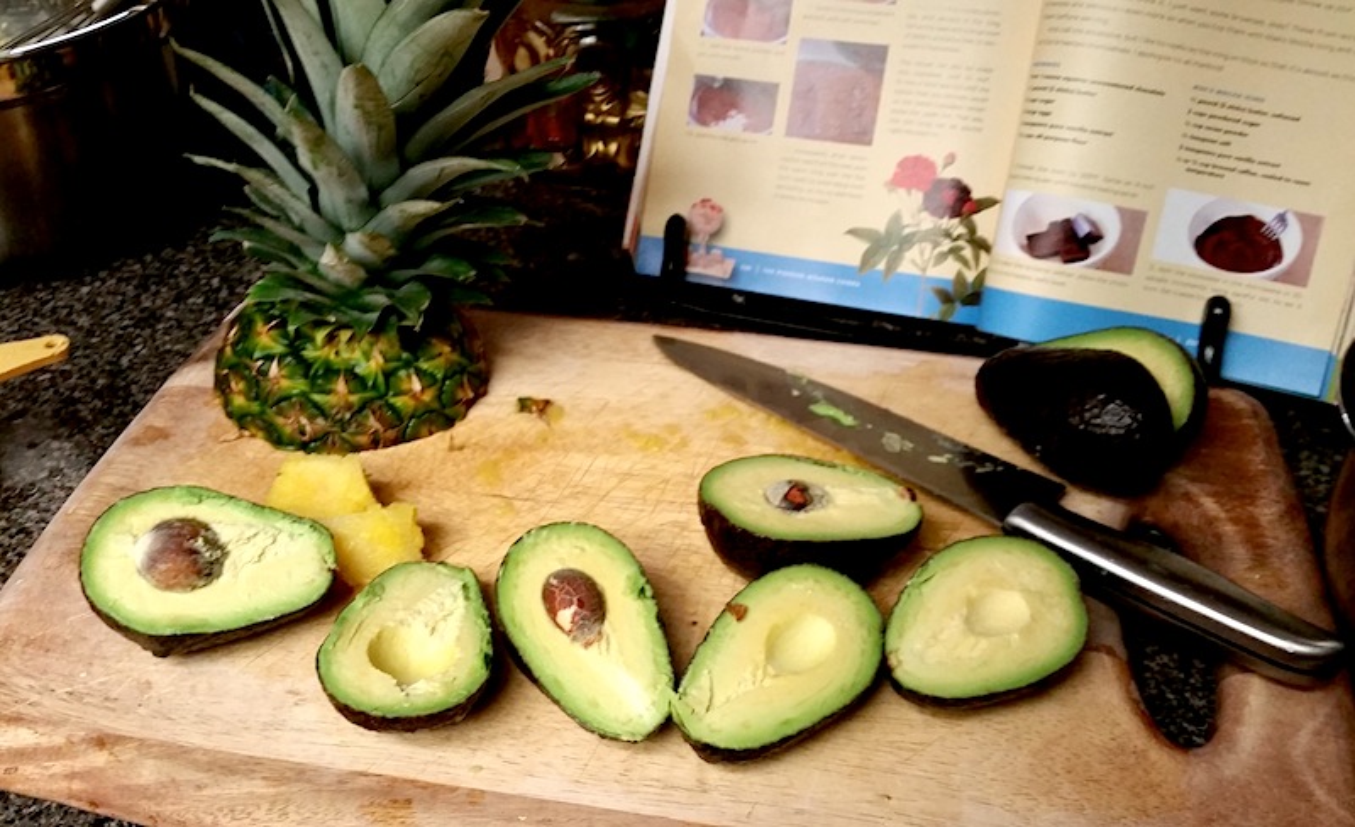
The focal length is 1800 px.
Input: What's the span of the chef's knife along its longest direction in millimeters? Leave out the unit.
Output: 320
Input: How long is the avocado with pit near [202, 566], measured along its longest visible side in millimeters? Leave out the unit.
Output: 101
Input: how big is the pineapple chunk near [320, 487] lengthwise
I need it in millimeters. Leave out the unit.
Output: 44
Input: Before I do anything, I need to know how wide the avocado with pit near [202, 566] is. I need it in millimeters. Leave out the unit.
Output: 63
